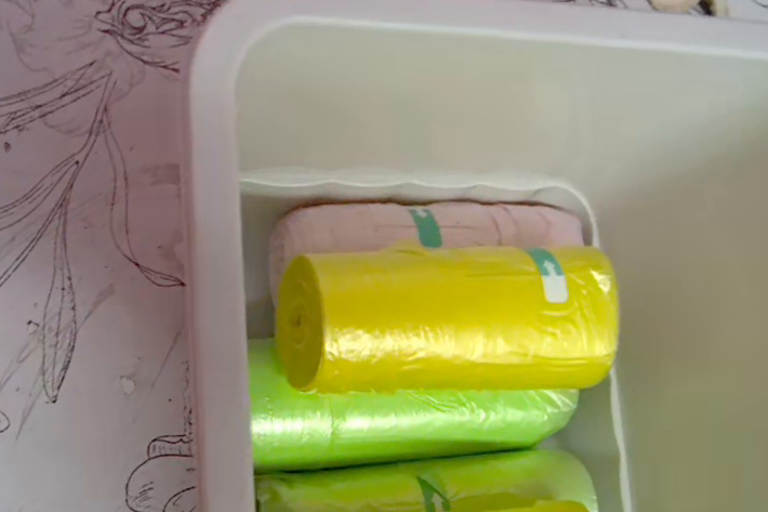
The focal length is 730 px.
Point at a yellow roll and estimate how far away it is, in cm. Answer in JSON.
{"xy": [402, 317], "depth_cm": 24.7}
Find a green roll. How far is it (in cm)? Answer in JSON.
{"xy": [316, 430], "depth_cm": 26.7}
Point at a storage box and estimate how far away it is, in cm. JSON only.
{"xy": [676, 128], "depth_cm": 26.1}
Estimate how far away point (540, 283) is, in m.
0.264
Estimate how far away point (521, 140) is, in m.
0.273
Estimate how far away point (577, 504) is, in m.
0.274
